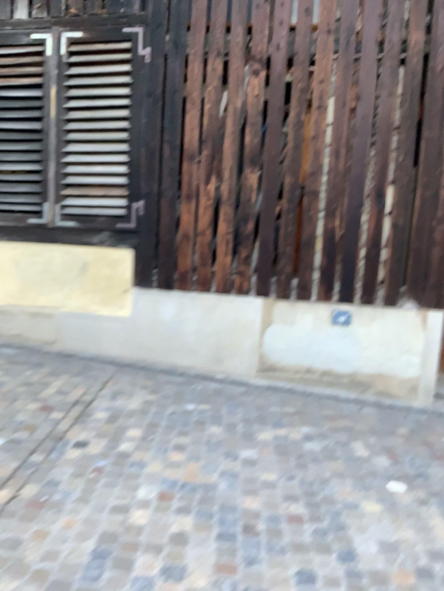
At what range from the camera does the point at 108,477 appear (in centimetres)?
256

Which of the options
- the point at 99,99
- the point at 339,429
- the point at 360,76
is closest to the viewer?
the point at 339,429

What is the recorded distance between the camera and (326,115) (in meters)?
4.00

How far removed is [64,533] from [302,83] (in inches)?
141

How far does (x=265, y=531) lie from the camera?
7.34ft

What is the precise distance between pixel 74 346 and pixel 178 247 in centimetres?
134

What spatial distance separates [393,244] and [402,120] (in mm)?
981

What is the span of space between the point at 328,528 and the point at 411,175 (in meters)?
2.82

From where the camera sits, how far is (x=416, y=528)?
2367 millimetres

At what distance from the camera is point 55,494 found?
2365 millimetres

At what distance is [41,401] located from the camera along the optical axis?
337 cm

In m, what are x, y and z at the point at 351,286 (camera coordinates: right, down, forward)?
(1.07, -0.02, 4.11)

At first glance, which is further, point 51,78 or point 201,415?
point 51,78

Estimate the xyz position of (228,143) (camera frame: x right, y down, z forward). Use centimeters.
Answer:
(6, -121, 412)

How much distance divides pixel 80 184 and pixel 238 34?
5.94 ft

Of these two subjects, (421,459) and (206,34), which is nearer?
(421,459)

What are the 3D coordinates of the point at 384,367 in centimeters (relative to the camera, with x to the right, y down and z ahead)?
(135, 65, 413)

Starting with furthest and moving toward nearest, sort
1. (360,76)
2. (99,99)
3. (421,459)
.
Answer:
(99,99), (360,76), (421,459)

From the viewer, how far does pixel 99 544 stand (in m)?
2.06

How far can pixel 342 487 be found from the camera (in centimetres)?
269

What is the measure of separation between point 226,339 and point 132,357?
87cm

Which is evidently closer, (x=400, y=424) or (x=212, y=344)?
(x=400, y=424)

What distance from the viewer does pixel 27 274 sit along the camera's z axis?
456 cm
